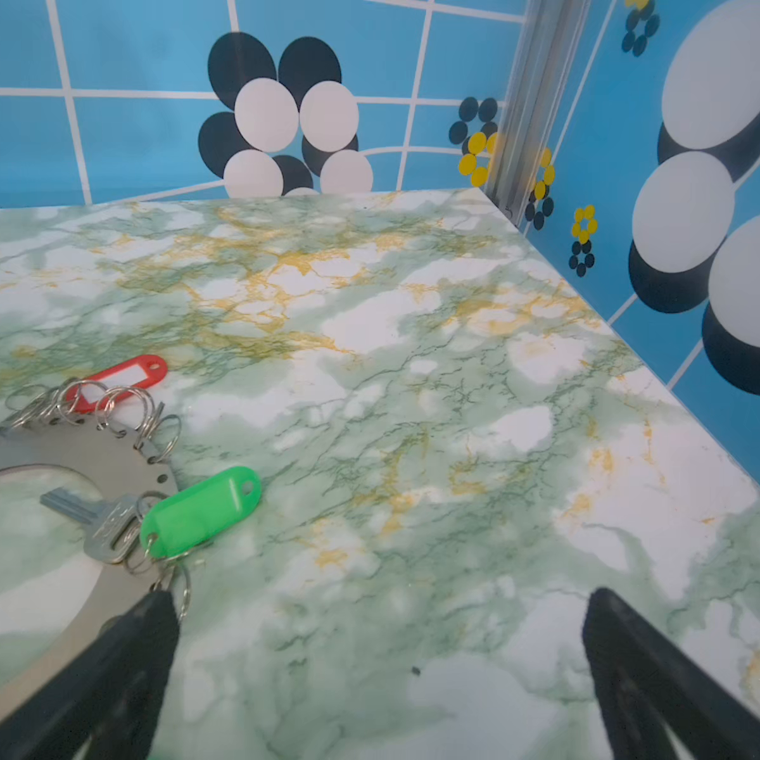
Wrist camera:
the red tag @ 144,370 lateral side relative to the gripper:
left
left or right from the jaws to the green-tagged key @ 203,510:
left
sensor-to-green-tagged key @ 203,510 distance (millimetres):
171
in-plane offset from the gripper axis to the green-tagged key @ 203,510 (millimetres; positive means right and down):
(-69, 38)
